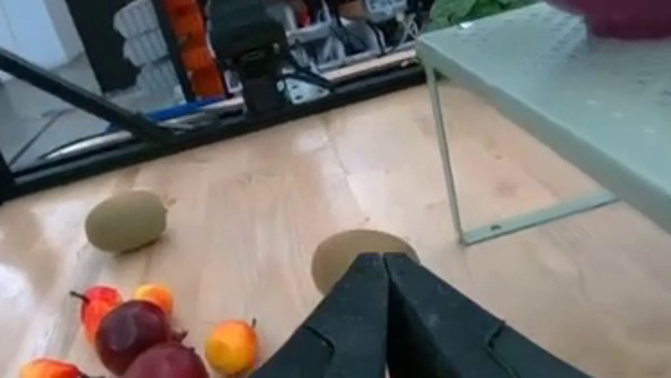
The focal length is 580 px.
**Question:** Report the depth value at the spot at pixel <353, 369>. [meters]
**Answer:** 0.063 m

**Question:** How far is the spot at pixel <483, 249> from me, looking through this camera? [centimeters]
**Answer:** 40.9 cm

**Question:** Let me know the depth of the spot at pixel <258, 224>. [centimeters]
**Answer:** 51.9 cm

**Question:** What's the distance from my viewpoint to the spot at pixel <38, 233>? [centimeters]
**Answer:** 62.1 cm

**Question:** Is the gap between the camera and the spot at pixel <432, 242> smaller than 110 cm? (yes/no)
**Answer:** Yes

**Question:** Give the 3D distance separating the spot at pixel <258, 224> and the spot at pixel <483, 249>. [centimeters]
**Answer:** 20.4 cm

